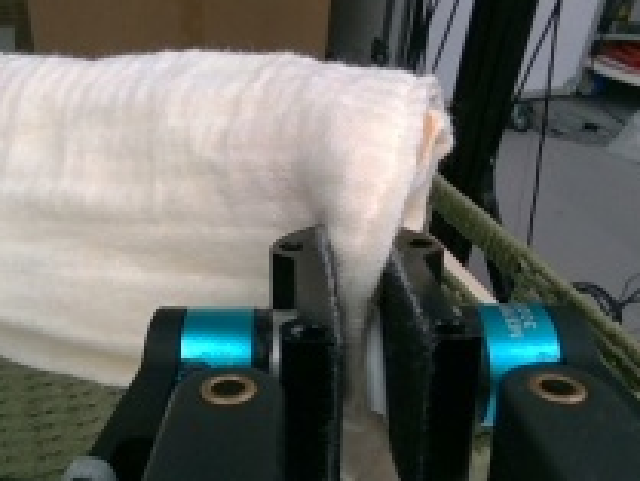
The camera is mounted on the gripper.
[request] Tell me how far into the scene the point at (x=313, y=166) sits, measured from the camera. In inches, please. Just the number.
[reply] 4.7
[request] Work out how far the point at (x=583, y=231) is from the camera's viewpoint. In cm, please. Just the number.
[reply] 183.8
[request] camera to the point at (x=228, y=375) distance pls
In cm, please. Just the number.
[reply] 6.9
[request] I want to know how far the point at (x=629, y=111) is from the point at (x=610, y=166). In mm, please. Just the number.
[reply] 442
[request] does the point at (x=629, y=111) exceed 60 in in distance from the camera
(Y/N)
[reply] Y
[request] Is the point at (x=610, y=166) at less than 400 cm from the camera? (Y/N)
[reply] Y
